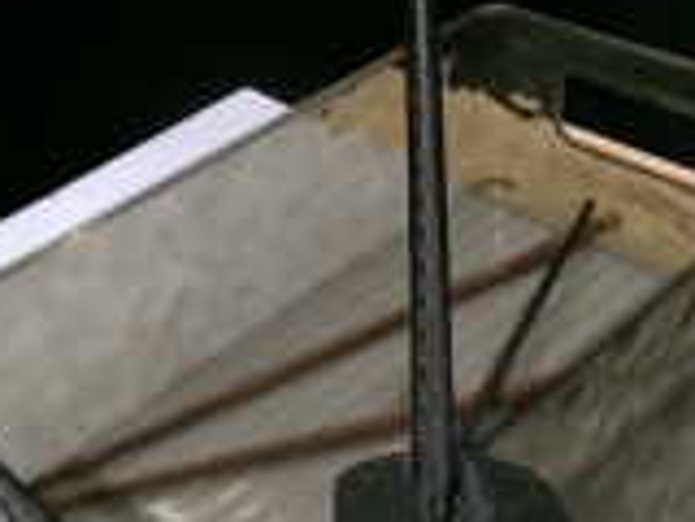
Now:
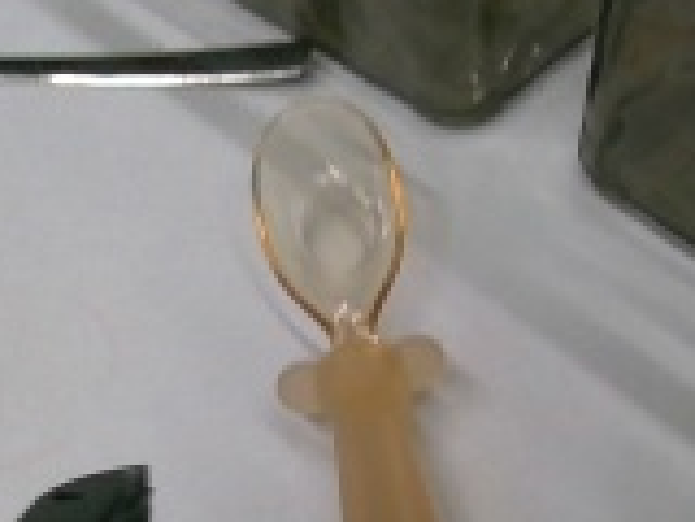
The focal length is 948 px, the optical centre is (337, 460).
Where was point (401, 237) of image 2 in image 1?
out of view
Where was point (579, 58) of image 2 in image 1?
out of view
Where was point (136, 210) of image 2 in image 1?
out of view
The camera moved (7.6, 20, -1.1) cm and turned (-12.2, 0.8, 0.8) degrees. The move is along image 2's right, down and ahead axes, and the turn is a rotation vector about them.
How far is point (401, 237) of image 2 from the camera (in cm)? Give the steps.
Same point in image 1: out of view, so can't triangulate
Depth by eye ≈ 17.1 cm
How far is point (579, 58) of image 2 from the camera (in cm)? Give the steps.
Same point in image 1: out of view, so can't triangulate
Depth by eye ≈ 19.4 cm
